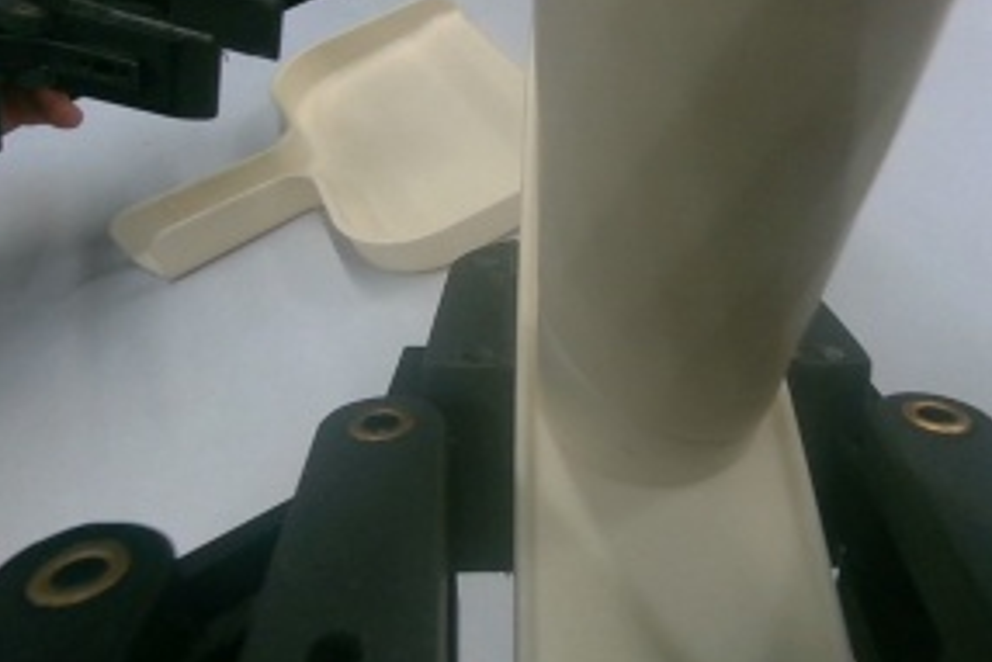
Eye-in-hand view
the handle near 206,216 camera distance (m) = 0.29
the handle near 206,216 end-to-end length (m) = 0.08
